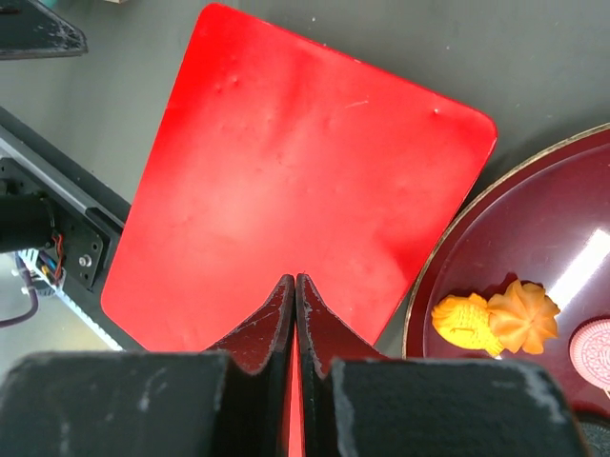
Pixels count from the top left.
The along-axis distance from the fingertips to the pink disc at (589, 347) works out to 9 mm.
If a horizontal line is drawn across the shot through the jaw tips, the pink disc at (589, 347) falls below it.
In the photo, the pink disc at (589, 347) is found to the right of the gripper.
